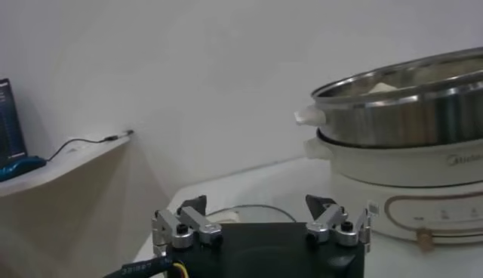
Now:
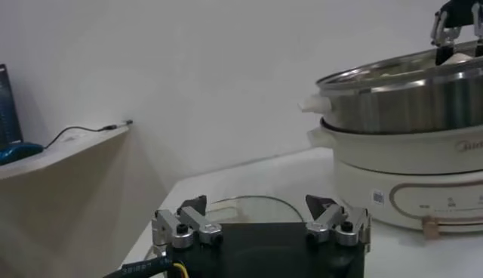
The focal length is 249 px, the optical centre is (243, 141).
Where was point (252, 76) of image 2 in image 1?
[250, 85]
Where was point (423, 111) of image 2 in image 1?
[415, 126]
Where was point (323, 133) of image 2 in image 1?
[319, 144]
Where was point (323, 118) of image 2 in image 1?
[319, 129]
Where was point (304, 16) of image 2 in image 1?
[300, 24]
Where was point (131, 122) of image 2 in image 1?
[132, 132]
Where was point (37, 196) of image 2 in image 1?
[40, 206]
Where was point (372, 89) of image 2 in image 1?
[366, 104]
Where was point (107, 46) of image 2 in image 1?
[107, 58]
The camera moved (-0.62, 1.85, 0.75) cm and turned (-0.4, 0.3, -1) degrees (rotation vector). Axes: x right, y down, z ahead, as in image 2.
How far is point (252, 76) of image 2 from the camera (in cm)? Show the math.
Same point in image 1: (250, 85)
Lens distortion: small
Without the rotation = (250, 85) rotated by (0.4, -0.3, 1) degrees = (250, 83)
Parallax in y = 83 - 76 = 7 px, too small to triangulate
Depth by eye ~ 71.9 cm
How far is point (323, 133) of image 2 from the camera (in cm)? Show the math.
Same point in image 1: (319, 144)
Lens distortion: small
Without the rotation = (319, 144) rotated by (0.4, -0.3, 1) degrees = (318, 144)
Parallax in y = 144 - 133 = 11 px
Pixels from centre = 144 - 141 = 3 px
Depth = (focal length * move down - pixels from centre * move ahead) / parallax = (249 * 1.85 - 3 * 0.75) / 11 = (460.65 - 2.25) / 11 = 458.4 / 11 = 41.7 cm
